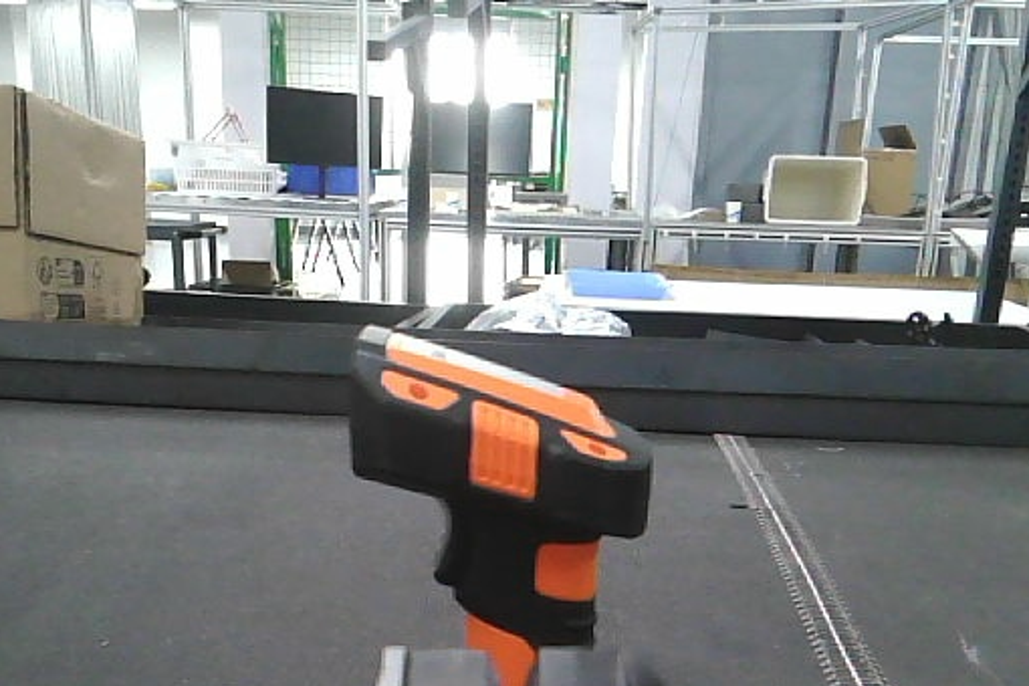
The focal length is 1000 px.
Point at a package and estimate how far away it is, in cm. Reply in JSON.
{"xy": [3, 196], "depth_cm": 96.0}
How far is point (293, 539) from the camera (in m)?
0.66
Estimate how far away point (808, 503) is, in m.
0.76
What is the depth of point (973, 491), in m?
0.80
